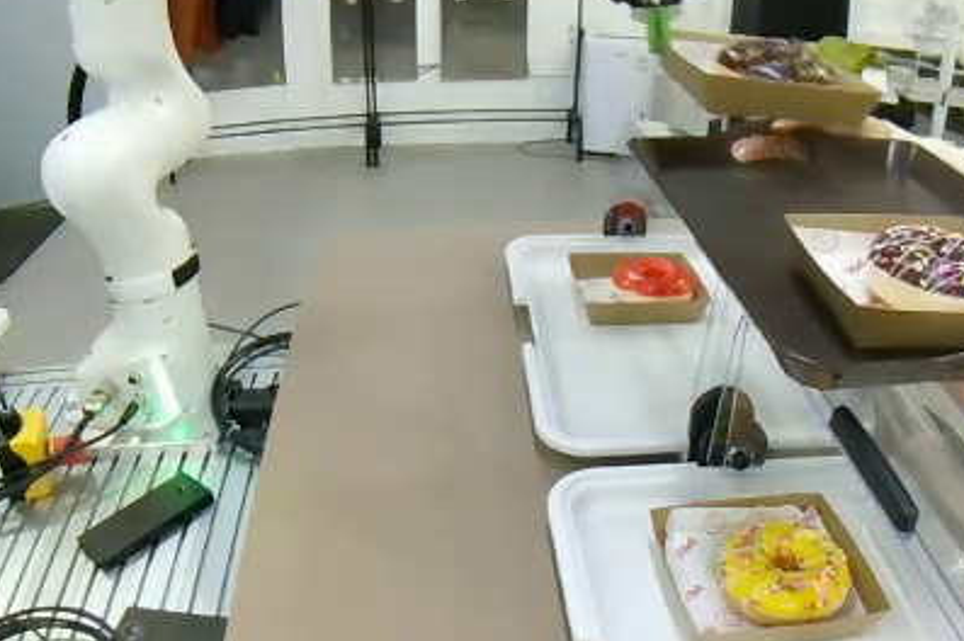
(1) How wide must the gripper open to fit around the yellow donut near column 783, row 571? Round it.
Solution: 9 cm.
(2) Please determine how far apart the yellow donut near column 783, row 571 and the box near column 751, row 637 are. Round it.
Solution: 6 cm.
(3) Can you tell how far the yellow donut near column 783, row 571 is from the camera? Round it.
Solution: 60 cm.
